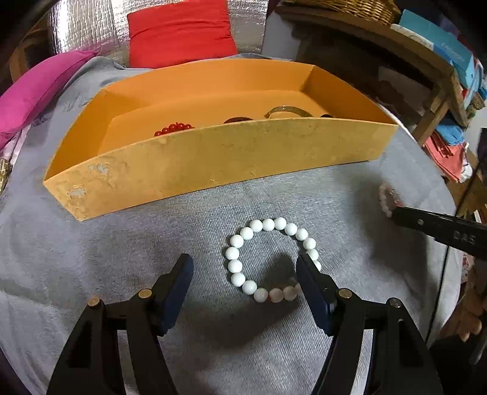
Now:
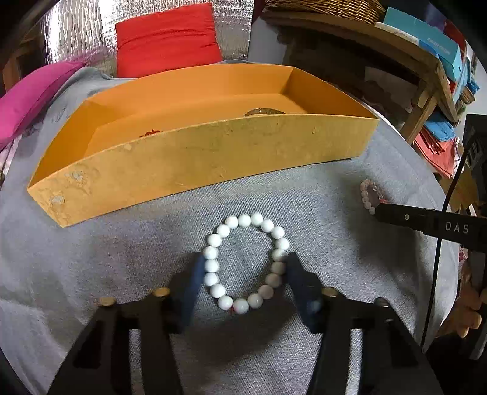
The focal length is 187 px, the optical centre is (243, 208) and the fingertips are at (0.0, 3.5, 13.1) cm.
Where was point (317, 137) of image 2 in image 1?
[344, 141]
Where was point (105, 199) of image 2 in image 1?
[131, 193]
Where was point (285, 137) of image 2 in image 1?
[317, 140]
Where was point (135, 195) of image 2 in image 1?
[163, 190]
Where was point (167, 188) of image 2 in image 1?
[197, 183]
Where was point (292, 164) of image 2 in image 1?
[318, 164]
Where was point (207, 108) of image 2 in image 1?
[229, 102]
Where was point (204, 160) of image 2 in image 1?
[240, 157]
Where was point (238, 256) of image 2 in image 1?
[269, 255]
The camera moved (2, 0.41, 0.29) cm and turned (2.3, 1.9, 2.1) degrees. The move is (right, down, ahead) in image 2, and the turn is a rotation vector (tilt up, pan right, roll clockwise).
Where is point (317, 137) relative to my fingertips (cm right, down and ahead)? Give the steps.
Match in image 1: (344, 141)
Lens distortion: too large to triangulate
Estimated depth ≈ 15.2 cm
Right of the camera ≈ 6.7 cm
Down from the camera ≈ -6.5 cm
From the fingertips = (right, down, depth) − fingertips = (6.7, -6.5, 15.2) − (0.0, 3.5, 13.1) = (6.7, -10.0, 2.1) cm
Between the fingers? no
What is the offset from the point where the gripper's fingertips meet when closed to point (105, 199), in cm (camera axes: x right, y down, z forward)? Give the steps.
Match in image 1: (131, 193)
Lens distortion: too large to triangulate
Estimated depth ≈ 12.3 cm
Right of the camera ≈ -11.3 cm
Down from the camera ≈ -0.8 cm
From the fingertips = (right, down, depth) − fingertips = (-11.3, -0.8, 12.3) − (0.0, 3.5, 13.1) = (-11.3, -4.3, -0.8) cm
Between the fingers? no
